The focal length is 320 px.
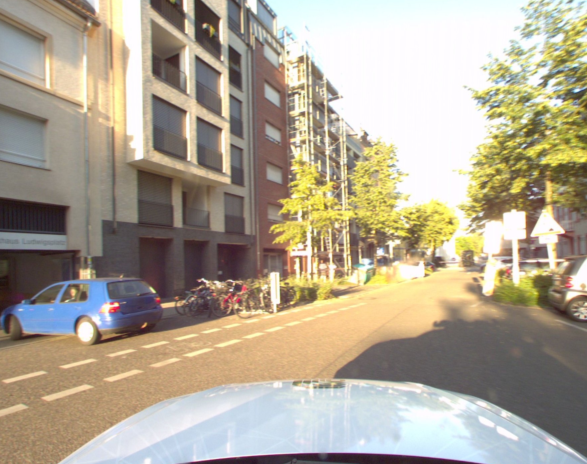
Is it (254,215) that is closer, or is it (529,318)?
(529,318)

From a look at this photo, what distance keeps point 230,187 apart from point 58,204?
874cm

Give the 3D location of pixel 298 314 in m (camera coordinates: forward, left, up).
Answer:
(9.79, -0.19, -2.51)

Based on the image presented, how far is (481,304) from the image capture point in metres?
10.2

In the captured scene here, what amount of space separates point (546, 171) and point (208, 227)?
15.2 m

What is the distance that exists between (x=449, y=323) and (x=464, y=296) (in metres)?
6.55

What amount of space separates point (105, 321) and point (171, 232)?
8396 millimetres

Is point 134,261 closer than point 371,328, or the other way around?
point 371,328

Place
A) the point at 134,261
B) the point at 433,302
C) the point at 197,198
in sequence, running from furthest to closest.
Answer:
the point at 197,198 > the point at 134,261 > the point at 433,302

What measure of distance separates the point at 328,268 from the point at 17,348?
19.2 m

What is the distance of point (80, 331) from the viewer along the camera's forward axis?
7.31m

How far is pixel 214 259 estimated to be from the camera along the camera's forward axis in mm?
17296

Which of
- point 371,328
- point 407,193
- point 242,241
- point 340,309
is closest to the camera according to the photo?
point 371,328

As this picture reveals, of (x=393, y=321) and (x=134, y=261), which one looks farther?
(x=134, y=261)

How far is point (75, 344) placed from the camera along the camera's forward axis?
753 cm

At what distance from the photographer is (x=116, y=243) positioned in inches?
510

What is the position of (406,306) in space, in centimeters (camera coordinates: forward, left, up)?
(1027, -373, -241)

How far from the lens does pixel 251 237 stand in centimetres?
2011

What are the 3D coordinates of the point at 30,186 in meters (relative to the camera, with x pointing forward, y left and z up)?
(10.82, 8.16, 1.34)

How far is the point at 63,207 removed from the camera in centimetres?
1176

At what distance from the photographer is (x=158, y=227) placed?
14.5 meters

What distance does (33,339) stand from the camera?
833 centimetres

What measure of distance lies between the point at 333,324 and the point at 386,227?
54.6ft
